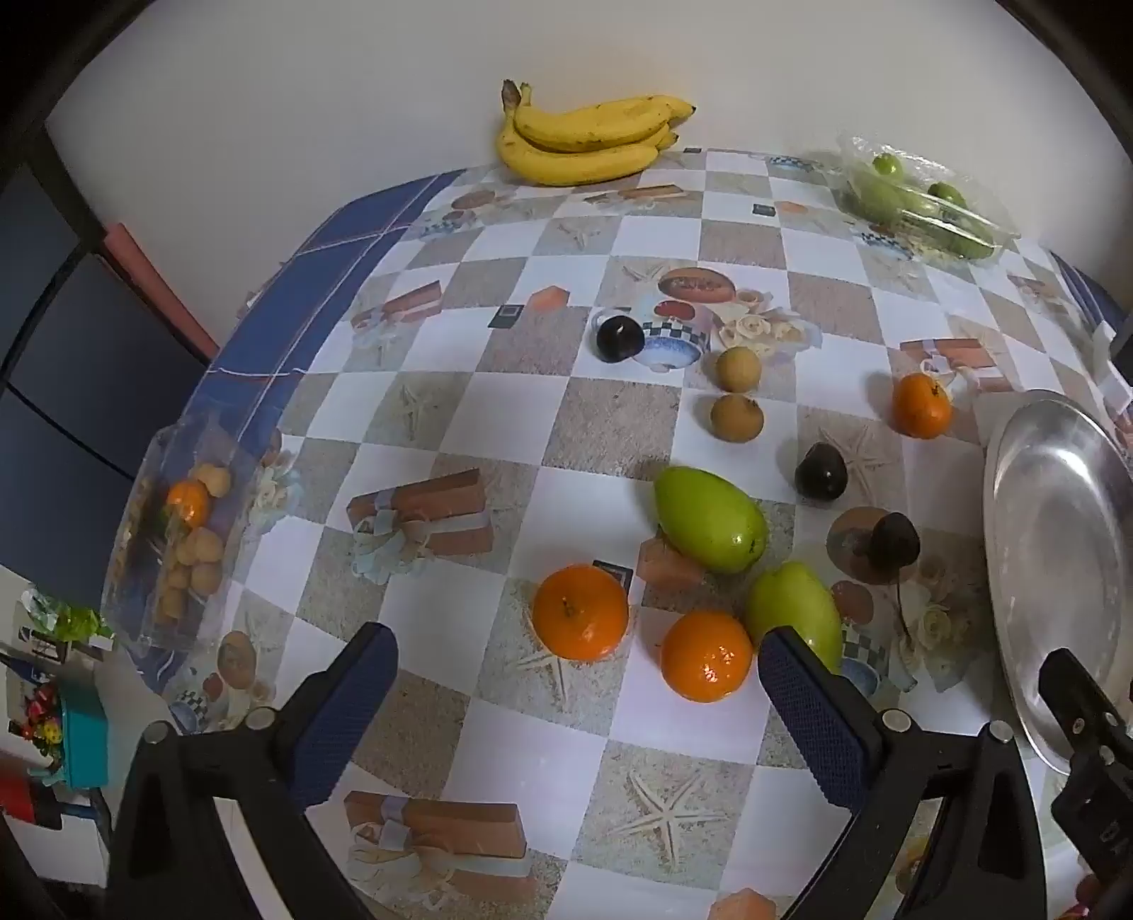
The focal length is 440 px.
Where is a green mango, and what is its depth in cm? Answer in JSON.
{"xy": [706, 515], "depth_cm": 16.9}
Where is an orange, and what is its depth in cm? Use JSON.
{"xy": [706, 650], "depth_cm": 14.8}
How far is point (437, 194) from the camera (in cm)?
42.9
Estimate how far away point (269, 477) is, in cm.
28.0
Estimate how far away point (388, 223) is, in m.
0.424
